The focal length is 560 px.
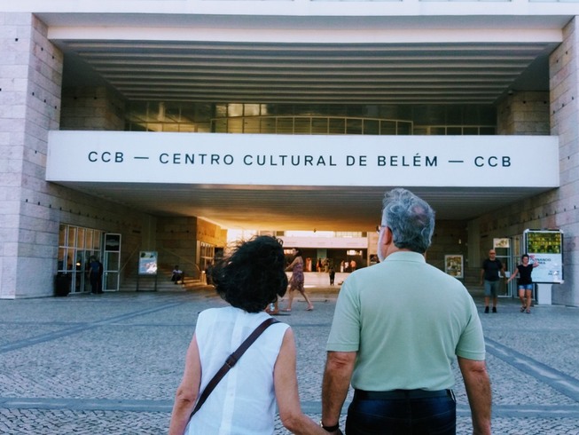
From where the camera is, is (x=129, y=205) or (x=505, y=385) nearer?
(x=505, y=385)

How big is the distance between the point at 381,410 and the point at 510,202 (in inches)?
792

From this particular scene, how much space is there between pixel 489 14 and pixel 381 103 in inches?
289

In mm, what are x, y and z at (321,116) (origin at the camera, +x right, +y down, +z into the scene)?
(1354, -4248, 23430)

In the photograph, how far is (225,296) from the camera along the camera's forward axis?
6.69 ft

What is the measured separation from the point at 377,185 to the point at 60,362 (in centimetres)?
1173

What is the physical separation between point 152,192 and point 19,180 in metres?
4.39

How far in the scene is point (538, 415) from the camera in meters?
4.33

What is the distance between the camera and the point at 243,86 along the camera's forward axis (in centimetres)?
2098

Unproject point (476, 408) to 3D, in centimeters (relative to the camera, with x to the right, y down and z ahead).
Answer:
(72, 73, 209)

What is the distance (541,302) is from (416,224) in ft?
52.0

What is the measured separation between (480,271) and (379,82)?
11144 millimetres

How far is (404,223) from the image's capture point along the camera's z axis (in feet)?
6.95

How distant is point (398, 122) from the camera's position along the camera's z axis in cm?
2346

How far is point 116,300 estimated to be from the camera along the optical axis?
17.1 meters

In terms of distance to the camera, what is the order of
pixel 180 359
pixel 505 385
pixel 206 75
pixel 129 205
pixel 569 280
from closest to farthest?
pixel 505 385, pixel 180 359, pixel 569 280, pixel 206 75, pixel 129 205

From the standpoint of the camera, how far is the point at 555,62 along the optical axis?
55.1 ft

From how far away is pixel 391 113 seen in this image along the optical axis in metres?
23.5

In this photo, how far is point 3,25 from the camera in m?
16.8

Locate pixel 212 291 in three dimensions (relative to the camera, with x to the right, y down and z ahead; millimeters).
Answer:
(-3140, 3027, 22957)

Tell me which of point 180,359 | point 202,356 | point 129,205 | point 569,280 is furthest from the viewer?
point 129,205

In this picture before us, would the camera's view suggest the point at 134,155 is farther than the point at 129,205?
No
